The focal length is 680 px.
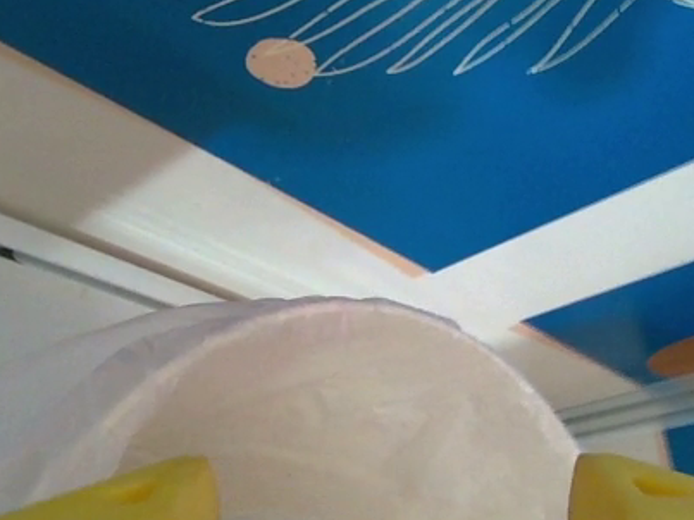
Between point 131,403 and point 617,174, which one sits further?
point 617,174

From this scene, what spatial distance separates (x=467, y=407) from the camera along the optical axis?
257 mm

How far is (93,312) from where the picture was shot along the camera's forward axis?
46.4 centimetres

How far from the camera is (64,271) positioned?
0.460m

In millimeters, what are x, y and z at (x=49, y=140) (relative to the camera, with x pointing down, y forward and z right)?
(-70, 400, -173)

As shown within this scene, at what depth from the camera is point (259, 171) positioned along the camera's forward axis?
425 millimetres

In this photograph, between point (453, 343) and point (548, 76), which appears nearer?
point (453, 343)

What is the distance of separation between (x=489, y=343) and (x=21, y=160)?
1.431 ft

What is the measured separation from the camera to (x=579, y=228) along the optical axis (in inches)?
18.69

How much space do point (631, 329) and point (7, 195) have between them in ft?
1.745

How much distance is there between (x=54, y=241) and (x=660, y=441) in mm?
671

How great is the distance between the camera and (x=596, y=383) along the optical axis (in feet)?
2.466

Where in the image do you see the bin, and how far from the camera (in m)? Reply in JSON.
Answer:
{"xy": [329, 395], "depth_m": 0.247}

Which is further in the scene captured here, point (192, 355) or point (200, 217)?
point (200, 217)

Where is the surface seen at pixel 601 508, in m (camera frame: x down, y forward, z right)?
(0.030, 0.082, 0.031)

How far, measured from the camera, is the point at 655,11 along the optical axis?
12.19 inches

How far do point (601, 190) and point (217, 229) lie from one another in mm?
263

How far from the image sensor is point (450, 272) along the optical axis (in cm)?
53.6
